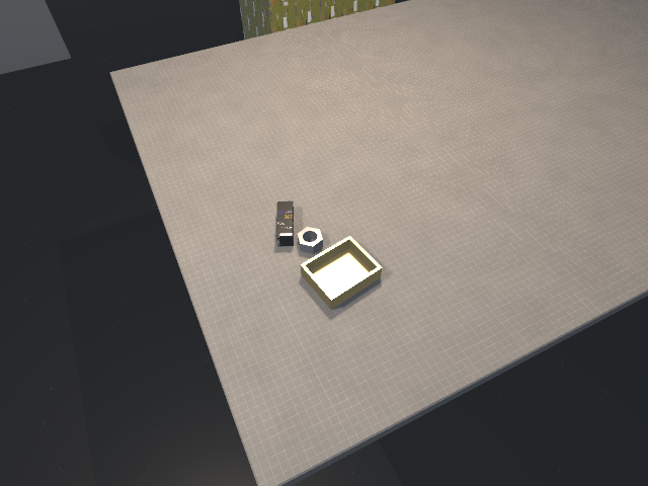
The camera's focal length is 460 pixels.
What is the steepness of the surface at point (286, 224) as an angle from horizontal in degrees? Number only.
0

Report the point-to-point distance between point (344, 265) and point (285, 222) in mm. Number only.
126

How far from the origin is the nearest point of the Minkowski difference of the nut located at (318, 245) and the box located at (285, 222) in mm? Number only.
7

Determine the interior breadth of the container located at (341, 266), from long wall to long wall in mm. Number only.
70

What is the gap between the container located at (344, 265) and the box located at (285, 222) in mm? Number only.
56

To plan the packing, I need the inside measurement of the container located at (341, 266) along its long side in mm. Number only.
88

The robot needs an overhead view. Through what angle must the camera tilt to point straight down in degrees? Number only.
39

